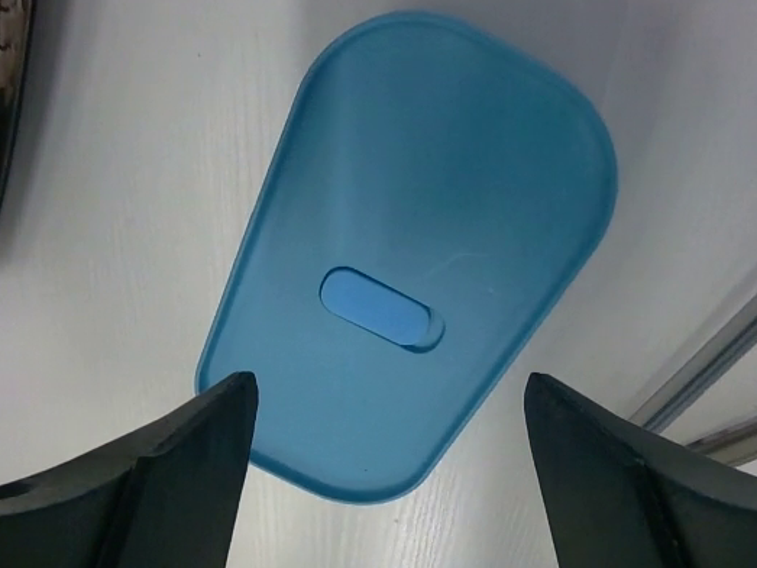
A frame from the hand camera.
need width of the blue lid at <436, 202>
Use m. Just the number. 0.103
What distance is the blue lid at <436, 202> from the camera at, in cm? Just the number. 18.0
